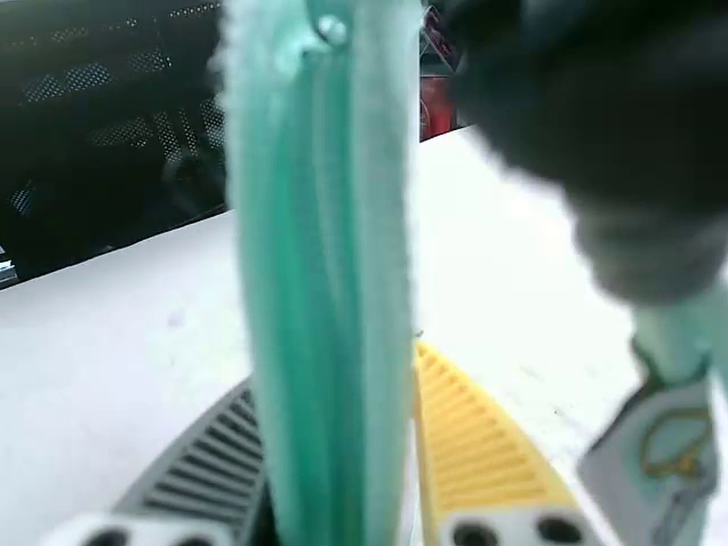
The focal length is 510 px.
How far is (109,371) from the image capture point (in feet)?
1.15

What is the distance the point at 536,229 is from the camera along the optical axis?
1.383 ft

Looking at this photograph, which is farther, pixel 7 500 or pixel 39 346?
pixel 39 346

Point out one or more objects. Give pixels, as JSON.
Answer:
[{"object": "pouch", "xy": [324, 286]}]

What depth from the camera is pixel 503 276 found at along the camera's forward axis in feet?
1.24

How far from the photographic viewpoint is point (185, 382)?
13.09 inches

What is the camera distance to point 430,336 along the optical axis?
1.107ft

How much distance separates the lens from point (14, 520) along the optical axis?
0.882ft

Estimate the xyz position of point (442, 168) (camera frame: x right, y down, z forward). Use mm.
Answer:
(80, -106, 525)

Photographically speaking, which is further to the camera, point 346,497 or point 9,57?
point 9,57

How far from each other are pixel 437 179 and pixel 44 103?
35.3 centimetres

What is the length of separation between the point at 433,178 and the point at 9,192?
0.40 meters

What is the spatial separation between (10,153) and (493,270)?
42.5cm

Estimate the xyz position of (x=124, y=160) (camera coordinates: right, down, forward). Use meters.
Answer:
(-0.236, -0.111, 0.509)

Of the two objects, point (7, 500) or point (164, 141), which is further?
point (164, 141)

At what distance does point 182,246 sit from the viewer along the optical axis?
18.40 inches

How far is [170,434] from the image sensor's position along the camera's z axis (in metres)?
0.30

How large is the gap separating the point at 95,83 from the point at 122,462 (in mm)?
324
